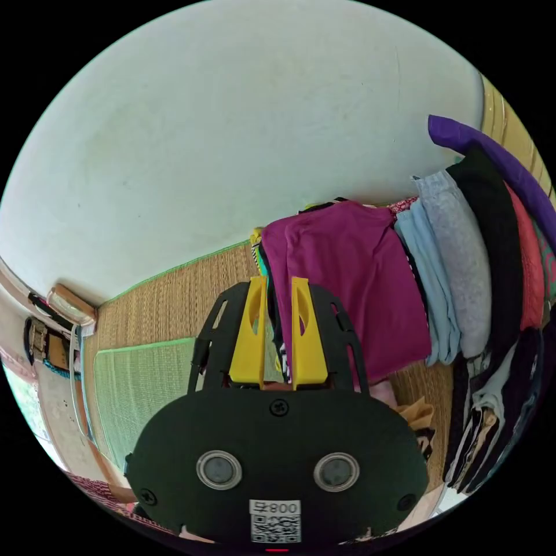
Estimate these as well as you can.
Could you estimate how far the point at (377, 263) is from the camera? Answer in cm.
About 28.5 cm
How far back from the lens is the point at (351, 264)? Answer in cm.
About 28.1 cm
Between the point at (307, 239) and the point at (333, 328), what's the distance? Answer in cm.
About 23.3 cm
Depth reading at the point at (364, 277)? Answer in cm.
About 27.4 cm
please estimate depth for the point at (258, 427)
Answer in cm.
About 3.8 cm
